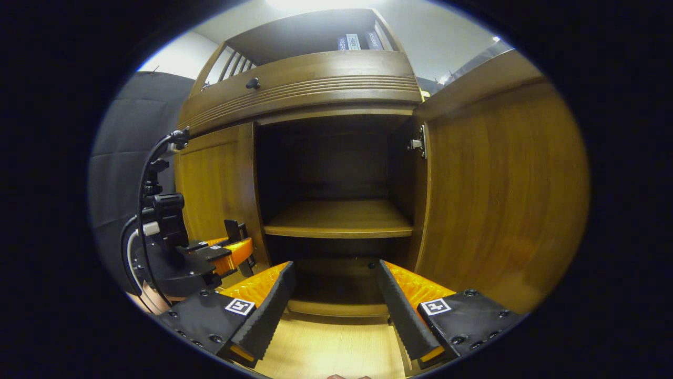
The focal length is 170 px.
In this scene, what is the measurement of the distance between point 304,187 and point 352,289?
0.44 metres

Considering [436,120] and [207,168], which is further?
[207,168]

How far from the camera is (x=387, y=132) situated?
1.512 feet

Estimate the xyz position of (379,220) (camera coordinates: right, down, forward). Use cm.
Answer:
(8.3, 6.1, 32.2)

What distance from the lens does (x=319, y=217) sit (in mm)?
365

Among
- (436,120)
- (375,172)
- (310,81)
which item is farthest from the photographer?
(375,172)

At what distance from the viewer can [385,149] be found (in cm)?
58.0

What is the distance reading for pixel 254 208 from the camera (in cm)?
26.2

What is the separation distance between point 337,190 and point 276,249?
0.35 meters

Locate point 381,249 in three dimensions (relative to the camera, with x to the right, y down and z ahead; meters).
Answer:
(0.183, 0.262, 0.650)

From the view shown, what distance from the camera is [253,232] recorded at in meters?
0.27

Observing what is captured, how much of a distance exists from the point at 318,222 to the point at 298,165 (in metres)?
0.35

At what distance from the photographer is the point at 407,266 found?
273mm

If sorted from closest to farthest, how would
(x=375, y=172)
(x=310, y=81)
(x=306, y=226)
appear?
1. (x=310, y=81)
2. (x=306, y=226)
3. (x=375, y=172)

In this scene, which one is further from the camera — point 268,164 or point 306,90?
point 268,164

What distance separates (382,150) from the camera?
583mm

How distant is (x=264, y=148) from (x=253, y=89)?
13.8 cm

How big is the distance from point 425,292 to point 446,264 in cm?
10.3

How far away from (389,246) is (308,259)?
339 mm

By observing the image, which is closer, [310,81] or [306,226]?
[310,81]

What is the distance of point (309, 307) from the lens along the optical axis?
0.37 meters

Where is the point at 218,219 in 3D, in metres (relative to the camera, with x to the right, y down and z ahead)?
(-0.242, 0.059, 0.276)

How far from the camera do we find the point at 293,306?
0.38 meters
